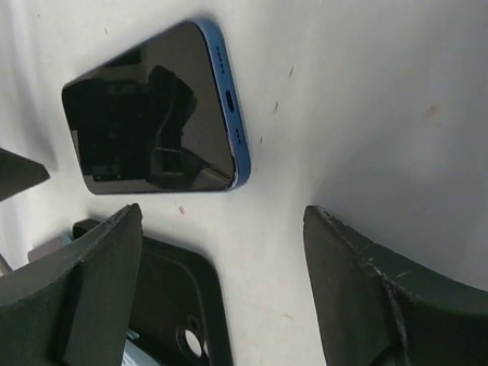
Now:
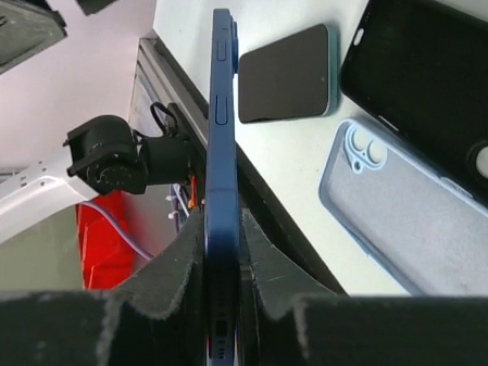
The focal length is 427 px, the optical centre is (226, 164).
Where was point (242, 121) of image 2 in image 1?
hidden
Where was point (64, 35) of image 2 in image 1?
moved
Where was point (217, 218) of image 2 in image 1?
moved
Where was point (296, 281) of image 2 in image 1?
on the gripper
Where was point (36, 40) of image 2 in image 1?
moved
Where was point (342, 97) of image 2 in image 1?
hidden
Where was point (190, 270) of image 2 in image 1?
on the gripper
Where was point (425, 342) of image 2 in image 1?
on the gripper
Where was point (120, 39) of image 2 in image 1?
out of view
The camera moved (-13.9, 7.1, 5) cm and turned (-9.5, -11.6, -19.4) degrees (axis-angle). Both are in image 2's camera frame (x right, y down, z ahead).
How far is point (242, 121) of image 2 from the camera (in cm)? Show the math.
Same point in image 1: hidden, so can't triangulate
Estimated depth ≈ 43.9 cm
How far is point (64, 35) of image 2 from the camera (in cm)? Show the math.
Same point in image 1: it moved, so can't triangulate
Estimated depth ≈ 23.6 cm
